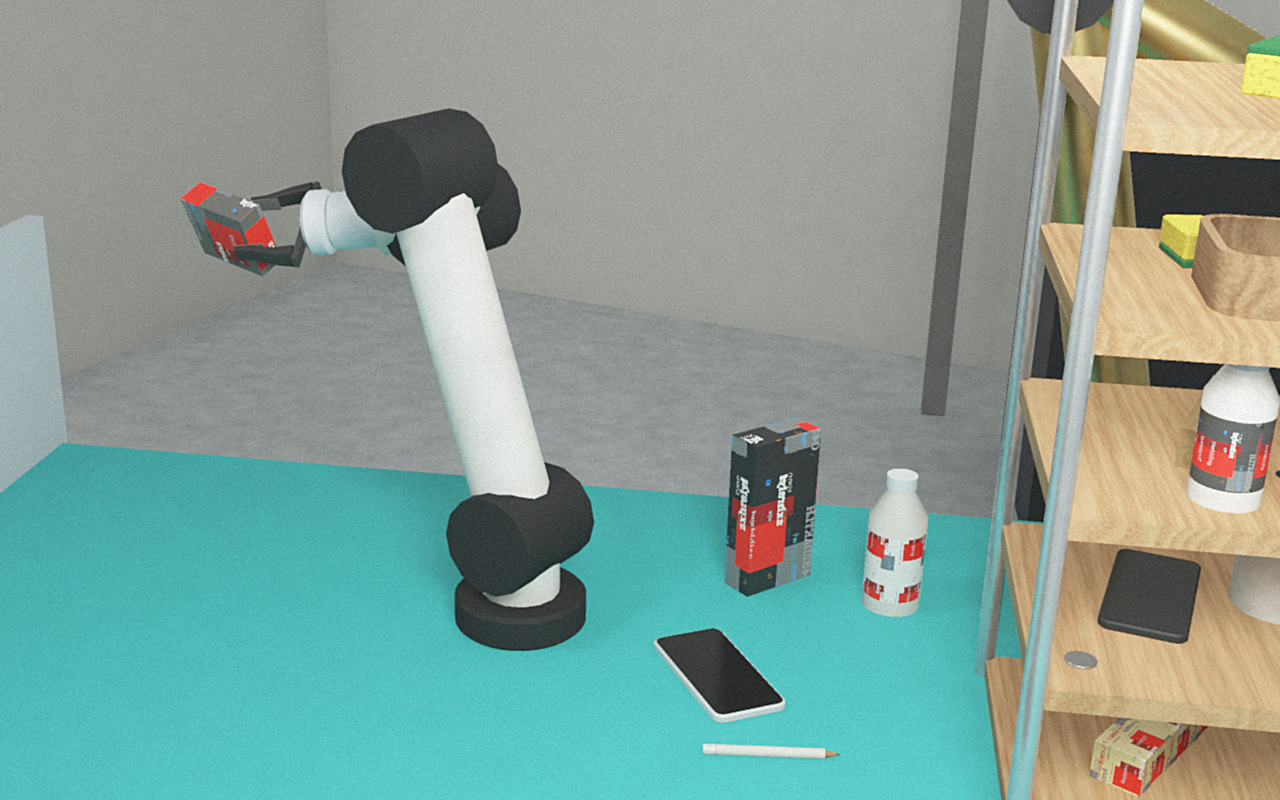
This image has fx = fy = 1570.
Prompt: If I'm looking through this camera, how far away is the phone at [719, 675]?
Response: around 4.7 ft

Prompt: How much is the distance from the spot at pixel [571, 591] to the spot at pixel [1182, 15]?
Response: around 2.5 ft

Prompt: Looking at this photo, what's the depth of the box at [227, 225]?
Response: around 5.2 ft

Prompt: How much deeper does the bottle at [895, 548] sit in the image than the pen at [767, 751]?
Response: around 0.7 ft

Prompt: Estimate the true distance between the pen at [767, 751] and the box at [227, 225].
Response: around 2.4 ft

Prompt: At what distance from the camera does the spot at pixel [1182, 15] appear?
Response: around 4.4 ft

Prompt: Distance of the spot at pixel [304, 241] relative to the phone at [719, 675]?
Response: around 2.0 ft

